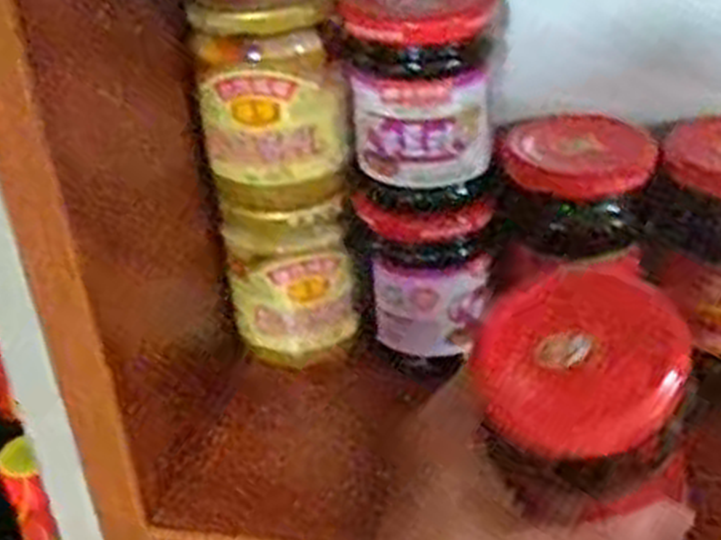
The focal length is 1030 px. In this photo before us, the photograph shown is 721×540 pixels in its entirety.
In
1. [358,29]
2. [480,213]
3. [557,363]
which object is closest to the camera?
[557,363]

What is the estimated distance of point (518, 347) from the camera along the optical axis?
1.049ft

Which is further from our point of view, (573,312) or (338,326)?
(338,326)

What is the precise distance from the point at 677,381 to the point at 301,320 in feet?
0.727

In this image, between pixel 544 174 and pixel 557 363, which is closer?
pixel 557 363

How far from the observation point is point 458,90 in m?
0.412

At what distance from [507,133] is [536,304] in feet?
0.505

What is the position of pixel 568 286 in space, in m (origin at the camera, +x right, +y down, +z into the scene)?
(0.067, 0.005, 0.330)

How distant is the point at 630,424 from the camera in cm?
29.9

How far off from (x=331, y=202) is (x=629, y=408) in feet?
0.637

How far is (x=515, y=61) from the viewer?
1.495 feet

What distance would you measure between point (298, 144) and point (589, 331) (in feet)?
0.539

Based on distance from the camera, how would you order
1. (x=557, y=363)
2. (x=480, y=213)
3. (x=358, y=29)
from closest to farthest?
(x=557, y=363), (x=358, y=29), (x=480, y=213)

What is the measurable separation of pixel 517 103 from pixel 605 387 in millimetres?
194

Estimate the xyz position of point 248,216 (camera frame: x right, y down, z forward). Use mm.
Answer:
(-50, -24, 459)

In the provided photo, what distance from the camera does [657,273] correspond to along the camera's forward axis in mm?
445

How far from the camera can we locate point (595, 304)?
1.058ft

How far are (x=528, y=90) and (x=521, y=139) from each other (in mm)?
25

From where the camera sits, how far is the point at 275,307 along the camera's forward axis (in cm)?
47.8

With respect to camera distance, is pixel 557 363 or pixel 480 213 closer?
pixel 557 363

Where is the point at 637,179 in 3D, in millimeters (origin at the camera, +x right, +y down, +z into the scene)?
(115, -38, 428)

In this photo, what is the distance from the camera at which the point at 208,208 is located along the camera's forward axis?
1.569 ft

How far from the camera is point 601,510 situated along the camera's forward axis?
33.4 cm
